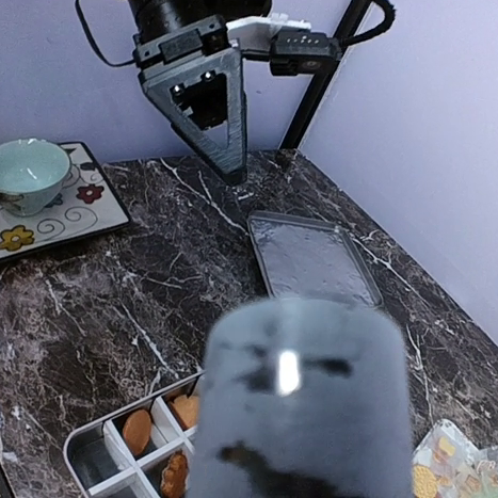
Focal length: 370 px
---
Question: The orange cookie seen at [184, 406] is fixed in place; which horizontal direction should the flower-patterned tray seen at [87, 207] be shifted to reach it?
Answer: Right

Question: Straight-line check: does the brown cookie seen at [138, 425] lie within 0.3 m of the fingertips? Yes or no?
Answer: Yes

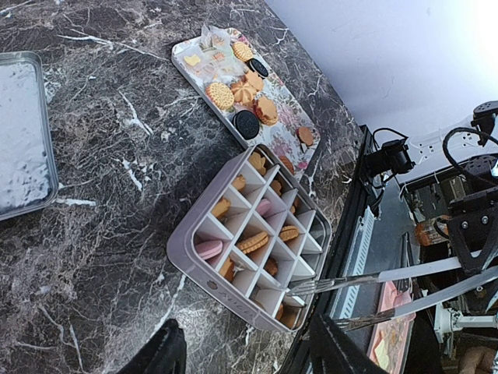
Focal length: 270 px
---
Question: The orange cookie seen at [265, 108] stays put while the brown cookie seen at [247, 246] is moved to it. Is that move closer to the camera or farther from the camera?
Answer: Farther

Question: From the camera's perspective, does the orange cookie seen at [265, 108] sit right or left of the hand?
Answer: Right

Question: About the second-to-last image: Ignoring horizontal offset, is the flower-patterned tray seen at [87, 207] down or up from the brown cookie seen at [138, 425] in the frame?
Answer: Up

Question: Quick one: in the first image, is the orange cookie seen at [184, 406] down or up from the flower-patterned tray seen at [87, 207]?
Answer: Down

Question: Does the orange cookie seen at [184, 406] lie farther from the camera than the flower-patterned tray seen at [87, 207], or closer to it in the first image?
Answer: Closer

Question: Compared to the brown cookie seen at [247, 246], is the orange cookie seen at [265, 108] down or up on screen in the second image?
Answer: Up

